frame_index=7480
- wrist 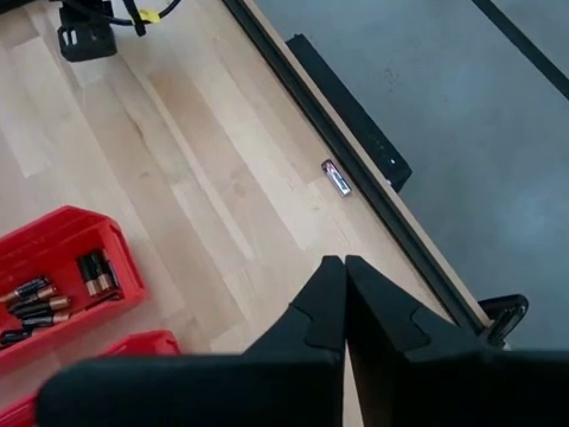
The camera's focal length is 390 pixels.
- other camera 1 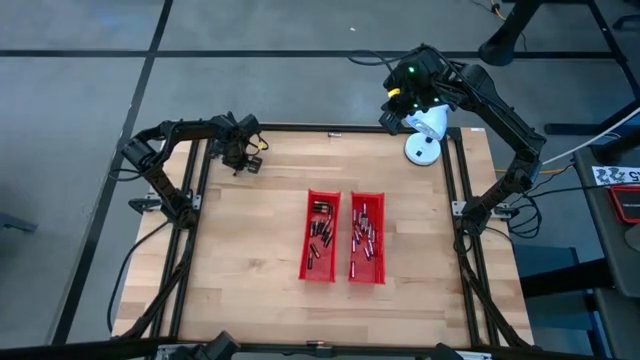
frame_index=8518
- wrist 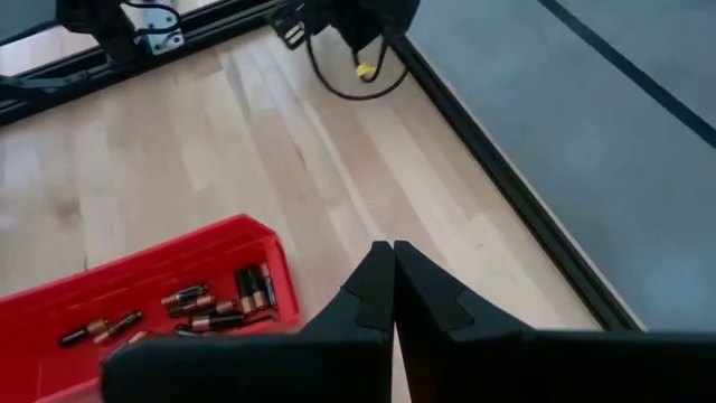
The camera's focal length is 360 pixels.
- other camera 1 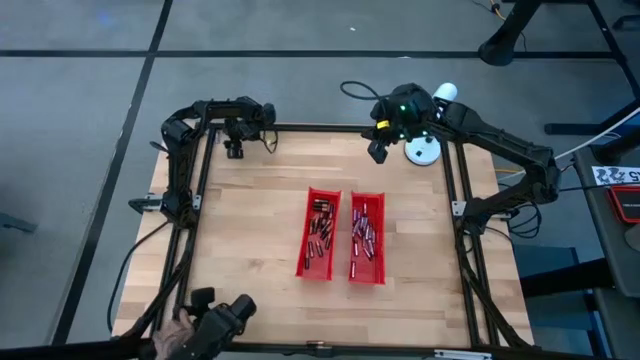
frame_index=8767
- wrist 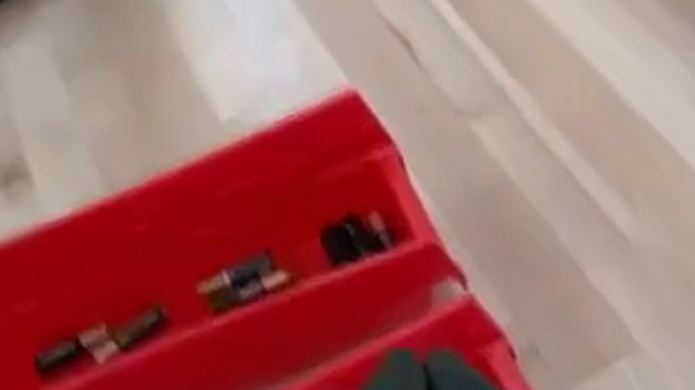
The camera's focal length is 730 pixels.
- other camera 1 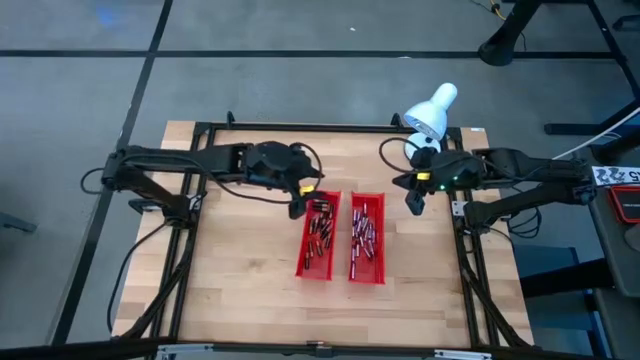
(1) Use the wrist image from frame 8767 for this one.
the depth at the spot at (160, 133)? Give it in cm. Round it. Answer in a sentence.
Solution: Measured from the camera, the spot at (160, 133) is 54 centimeters away.
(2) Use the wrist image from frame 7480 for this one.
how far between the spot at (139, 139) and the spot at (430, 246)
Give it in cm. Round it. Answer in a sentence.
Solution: A straight line from the spot at (139, 139) to the spot at (430, 246) would be 38 centimeters long.
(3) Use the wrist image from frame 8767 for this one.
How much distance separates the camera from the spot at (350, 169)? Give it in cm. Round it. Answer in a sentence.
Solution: The scene depth at the spot at (350, 169) is 43 centimeters.
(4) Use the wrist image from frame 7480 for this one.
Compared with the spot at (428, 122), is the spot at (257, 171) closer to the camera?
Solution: Yes.
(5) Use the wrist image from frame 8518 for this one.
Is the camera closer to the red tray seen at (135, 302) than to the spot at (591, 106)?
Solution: Yes.
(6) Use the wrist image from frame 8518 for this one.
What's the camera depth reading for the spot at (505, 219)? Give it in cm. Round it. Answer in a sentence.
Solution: The image puts the spot at (505, 219) at a depth of 41 centimeters.
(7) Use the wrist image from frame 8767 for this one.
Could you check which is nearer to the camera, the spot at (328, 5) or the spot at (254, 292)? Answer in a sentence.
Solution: Between the spot at (328, 5) and the spot at (254, 292), the lens is nearest to the spot at (254, 292).
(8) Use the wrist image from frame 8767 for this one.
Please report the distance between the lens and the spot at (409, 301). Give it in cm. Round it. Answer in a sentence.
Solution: Along the camera's viewing axis, the spot at (409, 301) is 38 centimeters out.
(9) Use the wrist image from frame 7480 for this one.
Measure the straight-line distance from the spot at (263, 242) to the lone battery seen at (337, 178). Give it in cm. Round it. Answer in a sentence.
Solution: Between the spot at (263, 242) and the lone battery seen at (337, 178), the distance is 12 centimeters.
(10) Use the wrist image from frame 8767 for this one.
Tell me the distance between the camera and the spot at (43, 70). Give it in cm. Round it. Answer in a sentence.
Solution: The spot at (43, 70) sits 60 centimeters from the camera.
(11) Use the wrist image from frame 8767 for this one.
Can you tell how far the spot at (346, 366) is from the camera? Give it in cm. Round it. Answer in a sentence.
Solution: The camera sees the spot at (346, 366) at a depth of 31 centimeters.
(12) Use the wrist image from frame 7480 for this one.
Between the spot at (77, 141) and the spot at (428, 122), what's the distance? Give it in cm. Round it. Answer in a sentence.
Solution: The real-world distance between the spot at (77, 141) and the spot at (428, 122) is approximately 131 centimeters.
